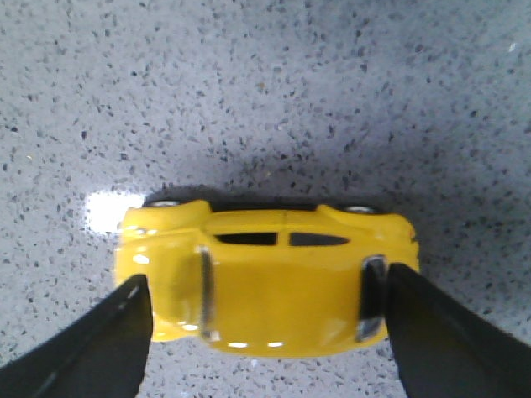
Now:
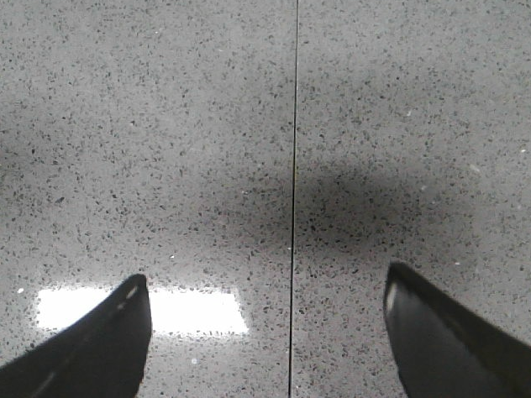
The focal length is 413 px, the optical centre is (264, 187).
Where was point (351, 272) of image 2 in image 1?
out of view
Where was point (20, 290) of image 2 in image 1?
hidden
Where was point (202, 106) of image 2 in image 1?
[396, 53]
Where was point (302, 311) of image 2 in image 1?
out of view
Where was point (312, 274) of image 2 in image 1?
out of view
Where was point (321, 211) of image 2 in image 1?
out of view
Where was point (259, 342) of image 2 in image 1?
out of view
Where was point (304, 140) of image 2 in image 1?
out of view
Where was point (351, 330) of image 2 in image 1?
out of view
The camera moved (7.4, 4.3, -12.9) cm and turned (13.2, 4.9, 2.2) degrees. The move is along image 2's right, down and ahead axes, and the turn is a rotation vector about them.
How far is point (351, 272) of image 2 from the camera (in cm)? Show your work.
Match in image 1: out of view, so can't triangulate
Depth by eye ≈ 27.8 cm
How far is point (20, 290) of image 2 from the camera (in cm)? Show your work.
Match in image 1: hidden, so can't triangulate
Depth by eye ≈ 27.0 cm
